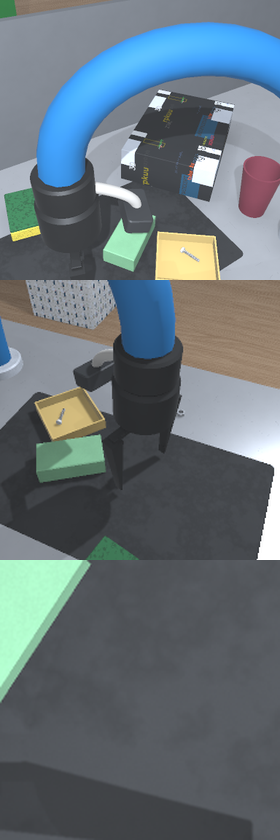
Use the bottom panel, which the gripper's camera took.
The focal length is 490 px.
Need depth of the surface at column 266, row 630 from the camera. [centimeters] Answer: 13.8cm
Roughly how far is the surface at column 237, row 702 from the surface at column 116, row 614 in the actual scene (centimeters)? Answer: 4.2cm
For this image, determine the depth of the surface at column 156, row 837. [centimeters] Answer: 15.0cm
